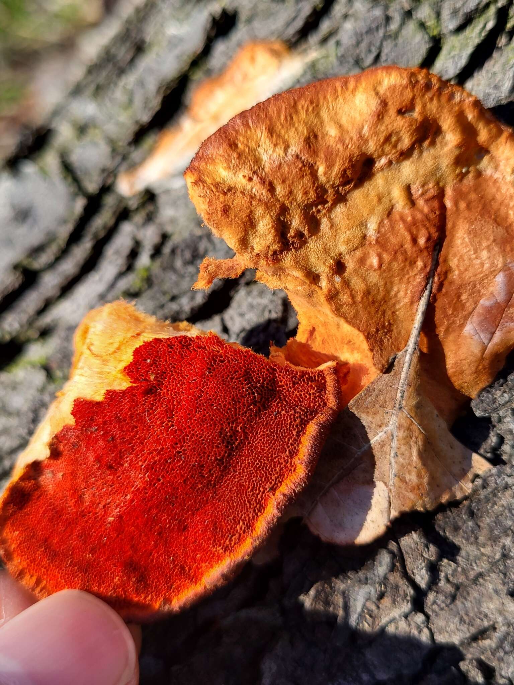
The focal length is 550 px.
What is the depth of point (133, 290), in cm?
13.2
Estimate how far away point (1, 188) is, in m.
0.122
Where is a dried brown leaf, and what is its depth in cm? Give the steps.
Position in the image: (387, 455)
Endpoints: (340, 543), (432, 268)
Apparent size = sqrt((432 - 340)^2 + (543 - 268)^2) = 290 px
True size: about 5.0 cm
Depth = focal length * true size / apparent size = 550 * 5.0 / 290 = 9.5 cm
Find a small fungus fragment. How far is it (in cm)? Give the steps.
Position in the image: (217, 107)
Endpoints: (121, 192), (287, 47)
Apparent size = sqrt((287 - 121)^2 + (192 - 47)^2) = 220 px
True size: about 4.4 cm
Depth = focal length * true size / apparent size = 550 * 4.4 / 220 = 11.0 cm
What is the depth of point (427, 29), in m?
0.104
